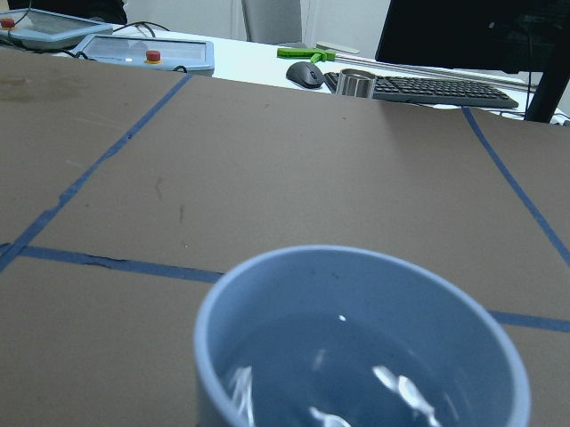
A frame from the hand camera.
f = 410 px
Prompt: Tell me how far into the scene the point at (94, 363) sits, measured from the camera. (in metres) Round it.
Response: 0.21 metres

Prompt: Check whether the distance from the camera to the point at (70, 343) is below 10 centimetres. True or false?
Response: false

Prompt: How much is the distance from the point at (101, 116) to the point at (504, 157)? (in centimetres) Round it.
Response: 46 centimetres

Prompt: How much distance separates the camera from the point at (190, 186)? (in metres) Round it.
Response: 0.36 metres

